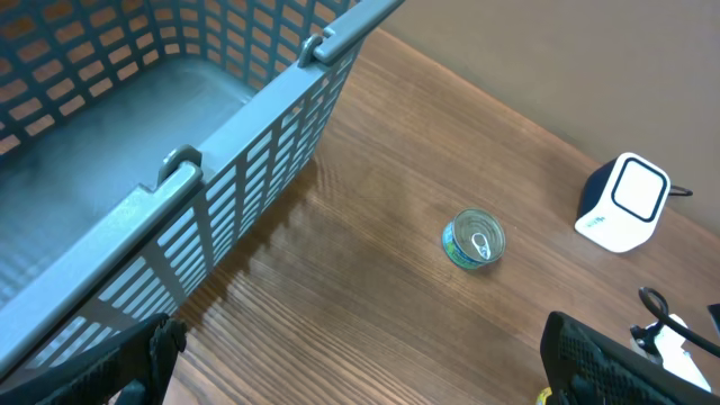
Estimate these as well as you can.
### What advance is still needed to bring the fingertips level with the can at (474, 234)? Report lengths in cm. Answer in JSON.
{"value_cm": 33.6}

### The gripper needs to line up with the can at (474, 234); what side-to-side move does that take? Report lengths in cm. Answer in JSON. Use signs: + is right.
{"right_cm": 14.7}

